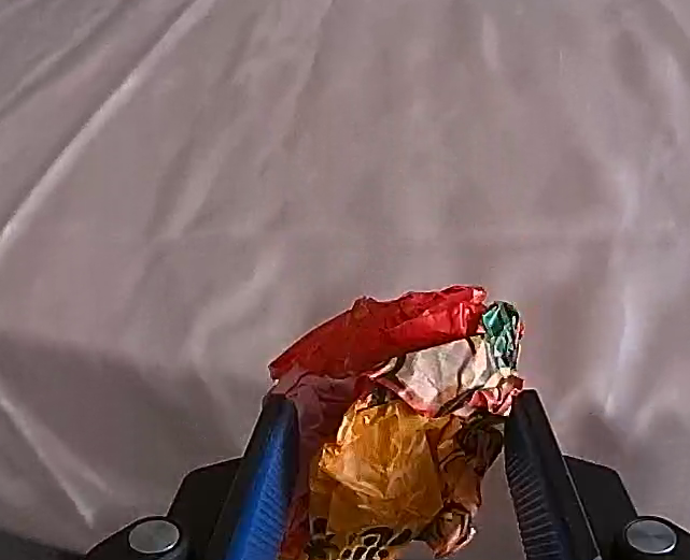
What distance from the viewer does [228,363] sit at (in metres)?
0.259

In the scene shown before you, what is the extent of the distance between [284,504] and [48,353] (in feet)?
0.738

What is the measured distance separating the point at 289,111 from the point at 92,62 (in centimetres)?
20.6

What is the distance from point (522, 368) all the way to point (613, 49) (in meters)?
0.237

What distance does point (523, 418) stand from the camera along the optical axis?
10.8 centimetres

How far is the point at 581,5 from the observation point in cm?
40.4

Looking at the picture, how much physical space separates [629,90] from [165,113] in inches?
10.91

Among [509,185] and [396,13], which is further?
[396,13]

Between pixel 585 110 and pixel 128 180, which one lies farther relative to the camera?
pixel 128 180

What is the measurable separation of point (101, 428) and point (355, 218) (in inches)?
6.79

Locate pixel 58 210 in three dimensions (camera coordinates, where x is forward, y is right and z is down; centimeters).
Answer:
(34.8, -16.2, -3.8)

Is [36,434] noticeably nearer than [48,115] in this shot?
Yes

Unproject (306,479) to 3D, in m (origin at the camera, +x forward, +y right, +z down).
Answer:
(0.114, -0.007, 0.036)

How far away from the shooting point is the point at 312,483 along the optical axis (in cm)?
11.1

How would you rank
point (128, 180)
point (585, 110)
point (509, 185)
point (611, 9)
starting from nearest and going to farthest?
point (509, 185) → point (585, 110) → point (128, 180) → point (611, 9)

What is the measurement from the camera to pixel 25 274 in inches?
12.54

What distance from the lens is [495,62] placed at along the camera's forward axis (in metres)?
0.370

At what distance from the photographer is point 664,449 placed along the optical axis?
21.4cm

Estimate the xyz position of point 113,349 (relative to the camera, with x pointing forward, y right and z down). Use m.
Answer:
(0.276, -0.101, 0.031)

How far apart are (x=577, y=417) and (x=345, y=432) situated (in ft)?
0.449

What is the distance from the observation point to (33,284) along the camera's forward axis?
0.312m

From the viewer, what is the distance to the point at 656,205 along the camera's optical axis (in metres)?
0.270

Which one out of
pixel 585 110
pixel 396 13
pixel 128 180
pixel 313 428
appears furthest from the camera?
pixel 396 13
